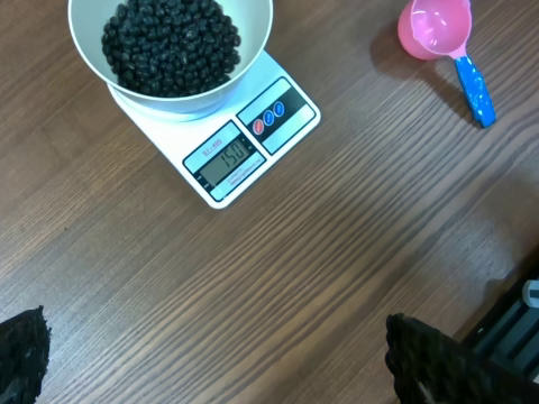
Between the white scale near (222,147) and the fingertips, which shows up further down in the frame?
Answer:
The fingertips.
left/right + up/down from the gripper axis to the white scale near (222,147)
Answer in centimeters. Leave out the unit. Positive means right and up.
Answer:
[-0.3, -3.8]
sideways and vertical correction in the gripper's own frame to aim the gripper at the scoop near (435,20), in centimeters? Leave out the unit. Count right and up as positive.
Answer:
[22.3, 7.7]
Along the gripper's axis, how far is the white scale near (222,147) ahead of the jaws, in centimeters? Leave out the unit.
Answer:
27.9
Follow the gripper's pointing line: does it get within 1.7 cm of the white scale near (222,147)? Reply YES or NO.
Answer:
NO.
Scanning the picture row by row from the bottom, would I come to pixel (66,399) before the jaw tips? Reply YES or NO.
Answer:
YES.
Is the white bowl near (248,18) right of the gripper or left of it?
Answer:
right
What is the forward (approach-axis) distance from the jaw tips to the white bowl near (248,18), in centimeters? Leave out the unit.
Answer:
31.3
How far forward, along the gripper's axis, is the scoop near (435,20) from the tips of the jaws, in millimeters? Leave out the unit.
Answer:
362
